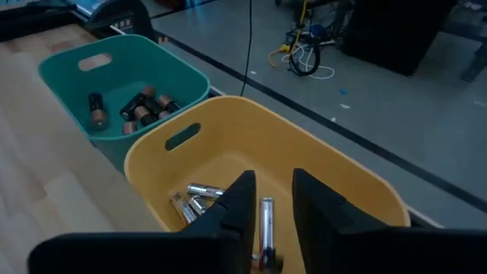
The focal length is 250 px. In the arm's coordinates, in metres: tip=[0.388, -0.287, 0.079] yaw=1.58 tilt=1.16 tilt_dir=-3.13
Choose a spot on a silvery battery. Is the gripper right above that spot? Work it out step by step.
Silvery battery: at (266, 224)
Where the gripper would land: (261, 243)
Offset right in the image ≈ 0.004 m
Offset up in the image ≈ 0.012 m
Image right, in the arm's axes = (cos(yaw), sin(yaw)) = (cos(1.58), sin(1.58)) = (-0.009, 1.000)
Image up, in the arm's axes = (-sin(yaw), cos(yaw)) = (-1.000, -0.009)
Move = offset right · image right + offset up · image up = 0.004 · (-0.009, 1.000) + 0.012 · (-1.000, -0.009) = (-0.012, 0.004) m
New position = tip + move = (0.388, -0.287) + (-0.012, 0.004) = (0.376, -0.283) m
Distance to move = √((-0.012)² + 0.004²) = 0.013 m
Lined up (within 0.02 m)? 0.013 < 0.02, so yes
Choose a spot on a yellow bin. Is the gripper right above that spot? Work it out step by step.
Yellow bin: at (304, 159)
Where the gripper would land: (261, 243)
Offset right in the image ≈ 0.030 m
Offset up in the image ≈ 0.048 m
Image right, in the arm's axes = (cos(yaw), sin(yaw)) = (cos(1.58), sin(1.58)) = (-0.009, 1.000)
Image up, in the arm's axes = (-sin(yaw), cos(yaw)) = (-1.000, -0.009)
Move = offset right · image right + offset up · image up = 0.030 · (-0.009, 1.000) + 0.048 · (-1.000, -0.009) = (-0.048, 0.030) m
New position = tip + move = (0.388, -0.287) + (-0.048, 0.030) = (0.340, -0.257) m
Distance to move = √((-0.048)² + 0.030²) = 0.057 m
Lined up (within 0.02 m)? 0.057 ≥ 0.02, so no
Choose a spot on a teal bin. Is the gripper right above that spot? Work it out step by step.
Teal bin: at (114, 82)
Where the gripper would land: (261, 243)
Offset right in the image ≈ -0.160 m
Offset up in the image ≈ 0.178 m
Image right, in the arm's axes = (cos(yaw), sin(yaw)) = (cos(1.58), sin(1.58)) = (-0.009, 1.000)
Image up, in the arm's axes = (-sin(yaw), cos(yaw)) = (-1.000, -0.009)
Move = offset right · image right + offset up · image up = -0.160 · (-0.009, 1.000) + 0.178 · (-1.000, -0.009) = (-0.177, -0.162) m
New position = tip + move = (0.388, -0.287) + (-0.177, -0.162) = (0.211, -0.449) m
Distance to move = √((-0.177)² + (-0.162)²) = 0.240 m
Lined up (within 0.02 m)? 0.240 ≥ 0.02, so no
